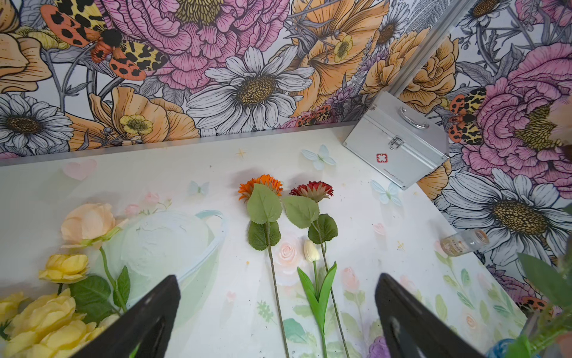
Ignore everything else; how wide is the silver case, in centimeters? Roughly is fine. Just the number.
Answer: 25
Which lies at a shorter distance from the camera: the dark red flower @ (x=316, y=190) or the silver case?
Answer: dark red flower
